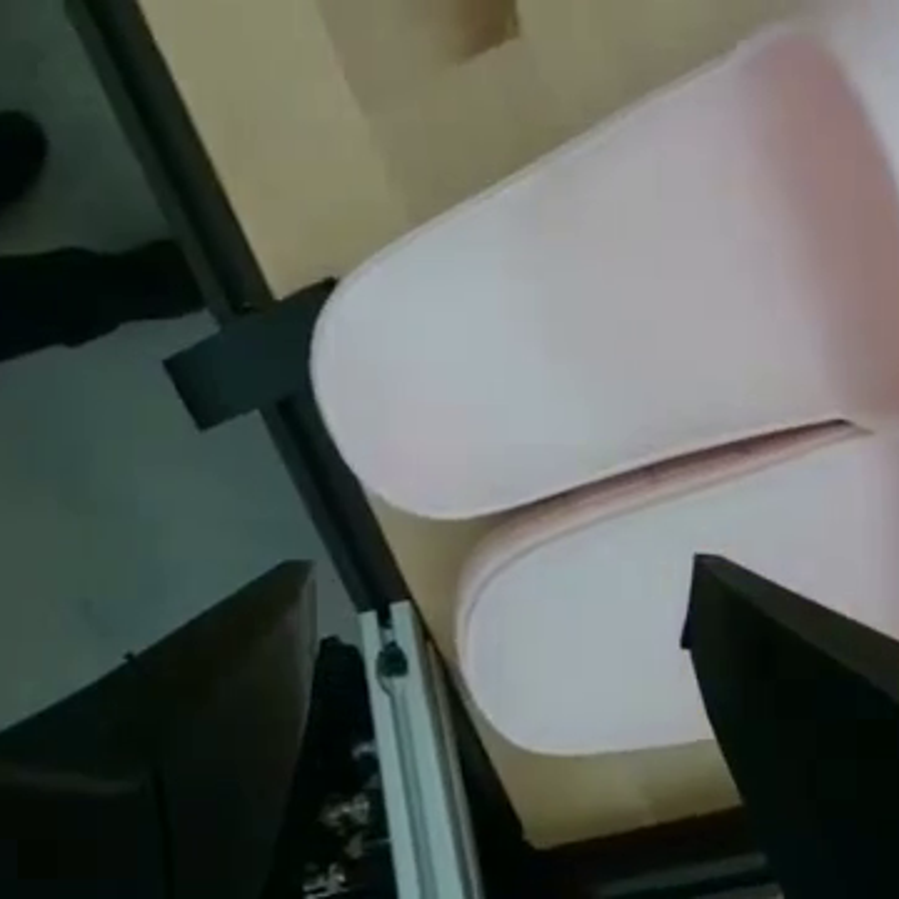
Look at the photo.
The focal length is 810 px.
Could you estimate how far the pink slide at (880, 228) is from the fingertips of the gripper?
0.120 meters
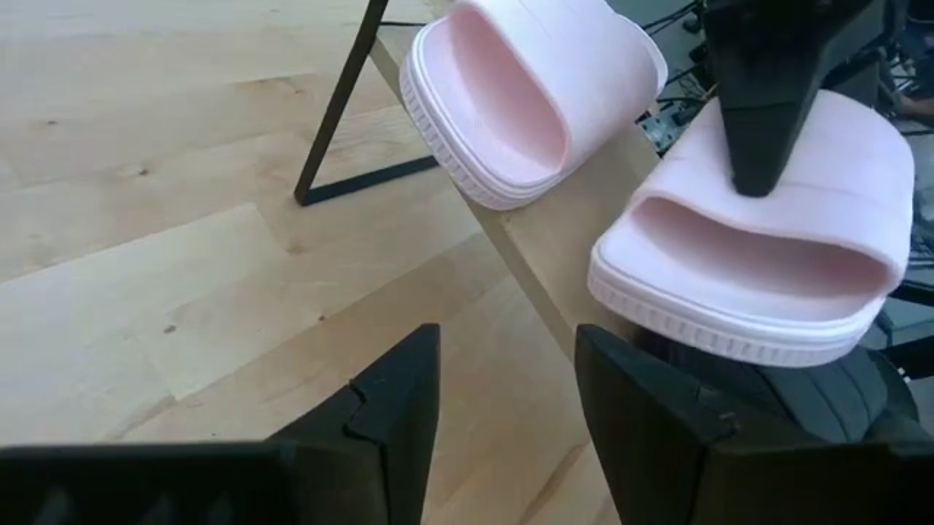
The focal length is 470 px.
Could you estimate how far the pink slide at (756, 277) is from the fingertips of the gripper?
0.124 meters
